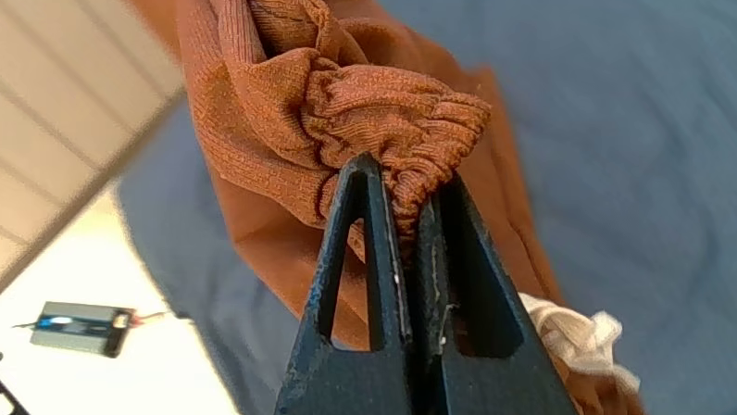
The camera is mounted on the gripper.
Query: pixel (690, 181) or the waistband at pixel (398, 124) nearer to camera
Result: waistband at pixel (398, 124)
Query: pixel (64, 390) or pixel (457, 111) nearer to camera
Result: pixel (457, 111)
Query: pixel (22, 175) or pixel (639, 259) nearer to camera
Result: pixel (639, 259)
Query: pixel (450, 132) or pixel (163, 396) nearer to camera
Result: pixel (450, 132)
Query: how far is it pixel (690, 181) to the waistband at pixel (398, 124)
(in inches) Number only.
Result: 18
